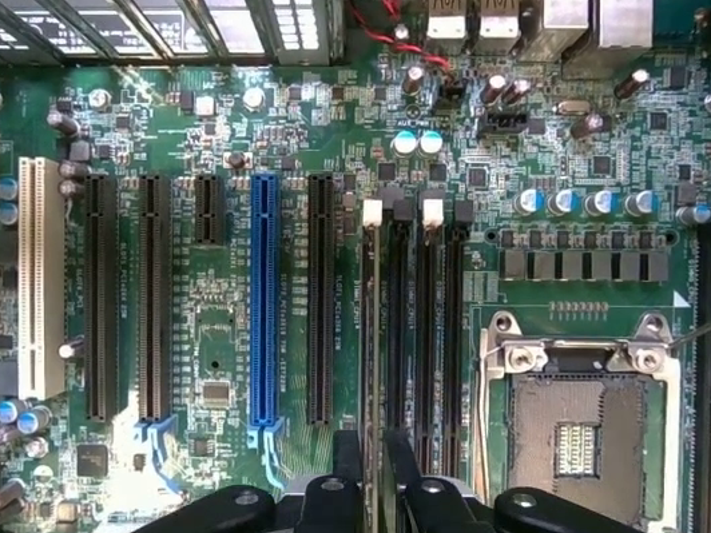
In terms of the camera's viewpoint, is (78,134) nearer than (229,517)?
No

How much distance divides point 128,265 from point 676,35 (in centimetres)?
21.9

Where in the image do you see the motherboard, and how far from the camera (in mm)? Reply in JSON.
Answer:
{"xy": [225, 134], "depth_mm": 197}

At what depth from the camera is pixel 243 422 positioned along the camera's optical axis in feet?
0.64

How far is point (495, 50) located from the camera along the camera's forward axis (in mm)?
193

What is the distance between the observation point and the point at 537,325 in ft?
0.65

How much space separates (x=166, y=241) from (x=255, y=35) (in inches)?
3.10

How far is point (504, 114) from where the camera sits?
0.19 meters

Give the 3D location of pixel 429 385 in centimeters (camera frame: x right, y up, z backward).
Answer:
(2.7, -4.4, -19.4)

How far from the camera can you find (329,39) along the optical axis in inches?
7.04

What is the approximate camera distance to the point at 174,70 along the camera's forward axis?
19.6cm

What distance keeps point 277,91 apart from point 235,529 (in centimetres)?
15.5

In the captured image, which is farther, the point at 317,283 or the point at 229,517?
the point at 317,283

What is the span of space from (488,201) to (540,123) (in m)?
0.03

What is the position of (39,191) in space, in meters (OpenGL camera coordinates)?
(-0.111, 0.026, -0.180)

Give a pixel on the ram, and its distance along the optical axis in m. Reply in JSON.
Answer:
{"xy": [369, 386], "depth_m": 0.194}

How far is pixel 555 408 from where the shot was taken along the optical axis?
0.20m

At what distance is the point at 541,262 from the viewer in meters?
0.19

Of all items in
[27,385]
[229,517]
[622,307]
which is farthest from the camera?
[622,307]
